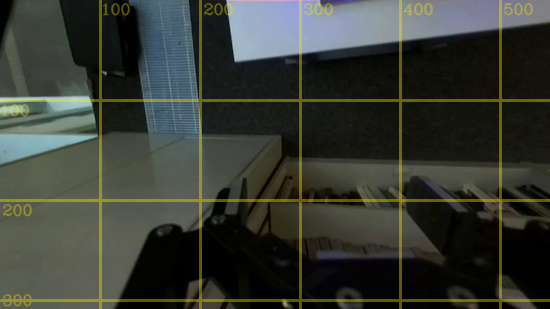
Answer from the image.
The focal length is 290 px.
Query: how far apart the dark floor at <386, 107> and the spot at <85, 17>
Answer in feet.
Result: 4.5 feet.
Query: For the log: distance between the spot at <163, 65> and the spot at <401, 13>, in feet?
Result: 3.9 feet.
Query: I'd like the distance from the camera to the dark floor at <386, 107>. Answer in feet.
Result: 4.1 feet.
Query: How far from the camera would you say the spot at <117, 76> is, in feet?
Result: 4.8 feet.
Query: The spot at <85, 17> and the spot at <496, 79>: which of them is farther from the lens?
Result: The spot at <85, 17>.
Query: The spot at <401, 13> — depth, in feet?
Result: 1.7 feet.
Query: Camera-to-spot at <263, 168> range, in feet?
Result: 3.4 feet.
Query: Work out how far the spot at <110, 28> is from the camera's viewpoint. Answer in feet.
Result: 4.3 feet.
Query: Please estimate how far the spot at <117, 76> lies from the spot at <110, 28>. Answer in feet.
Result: 0.8 feet.
